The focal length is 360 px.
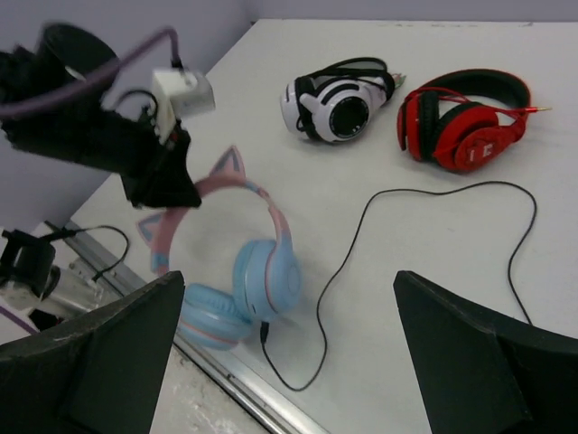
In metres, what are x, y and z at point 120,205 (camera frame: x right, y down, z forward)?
(-0.348, -0.028, 0.710)

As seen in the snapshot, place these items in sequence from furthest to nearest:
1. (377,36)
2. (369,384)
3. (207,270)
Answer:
(377,36), (207,270), (369,384)

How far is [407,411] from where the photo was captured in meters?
0.346

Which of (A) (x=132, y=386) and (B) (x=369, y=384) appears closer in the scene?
(A) (x=132, y=386)

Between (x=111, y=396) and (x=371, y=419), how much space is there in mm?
330

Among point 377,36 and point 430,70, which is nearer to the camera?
point 430,70

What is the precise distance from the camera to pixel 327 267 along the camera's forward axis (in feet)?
1.531

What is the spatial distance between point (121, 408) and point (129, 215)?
0.645 m

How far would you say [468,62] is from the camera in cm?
58.1

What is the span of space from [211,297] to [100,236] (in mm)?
426

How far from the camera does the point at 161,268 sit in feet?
1.442

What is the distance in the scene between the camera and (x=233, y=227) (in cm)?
56.6

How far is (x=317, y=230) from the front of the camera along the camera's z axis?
1.658 feet

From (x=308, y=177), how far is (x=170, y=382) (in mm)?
348

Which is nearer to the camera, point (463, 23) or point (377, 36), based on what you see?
point (463, 23)

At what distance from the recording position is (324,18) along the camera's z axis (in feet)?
2.702

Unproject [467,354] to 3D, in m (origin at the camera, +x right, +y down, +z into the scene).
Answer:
(0.045, 0.035, 0.091)

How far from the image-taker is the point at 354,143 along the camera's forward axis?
1.880 feet

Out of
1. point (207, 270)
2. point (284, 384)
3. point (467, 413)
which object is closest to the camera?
point (467, 413)

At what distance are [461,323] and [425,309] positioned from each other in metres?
0.023

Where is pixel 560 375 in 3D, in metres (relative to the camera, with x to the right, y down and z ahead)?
(0.046, 0.027, 0.060)

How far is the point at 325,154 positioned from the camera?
1.909ft

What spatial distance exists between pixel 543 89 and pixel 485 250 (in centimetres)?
27.1
